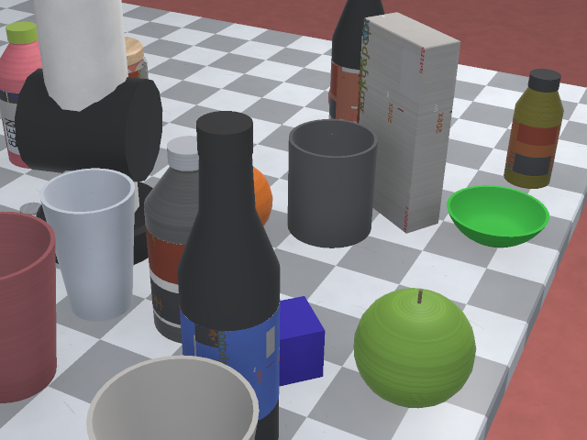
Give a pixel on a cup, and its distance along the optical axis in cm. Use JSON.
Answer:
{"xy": [94, 239], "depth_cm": 61.8}

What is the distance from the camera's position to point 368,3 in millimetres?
808

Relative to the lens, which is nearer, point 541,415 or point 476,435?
point 476,435

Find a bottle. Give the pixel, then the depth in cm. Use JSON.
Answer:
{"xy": [232, 268], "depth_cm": 46.2}

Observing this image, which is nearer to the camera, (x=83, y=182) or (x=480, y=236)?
(x=83, y=182)

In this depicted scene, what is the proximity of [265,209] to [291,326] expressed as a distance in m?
0.173

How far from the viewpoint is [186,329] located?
493 millimetres

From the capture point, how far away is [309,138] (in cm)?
78.3

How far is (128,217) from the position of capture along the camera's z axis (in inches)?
24.90

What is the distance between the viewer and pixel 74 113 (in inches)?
26.33

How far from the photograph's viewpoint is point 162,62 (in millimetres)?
1155

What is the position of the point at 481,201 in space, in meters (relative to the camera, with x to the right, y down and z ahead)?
(0.181, -0.018, 0.810)

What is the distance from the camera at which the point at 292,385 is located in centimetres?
60.7

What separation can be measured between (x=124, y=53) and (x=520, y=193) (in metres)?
0.389

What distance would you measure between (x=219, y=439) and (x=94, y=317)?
0.688 ft

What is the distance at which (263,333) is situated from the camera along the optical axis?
48.9cm

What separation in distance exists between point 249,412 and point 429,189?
0.373 m

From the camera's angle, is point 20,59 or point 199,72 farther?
point 199,72

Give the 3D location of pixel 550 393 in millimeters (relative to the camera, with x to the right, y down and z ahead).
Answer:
(460, 311, 1501)
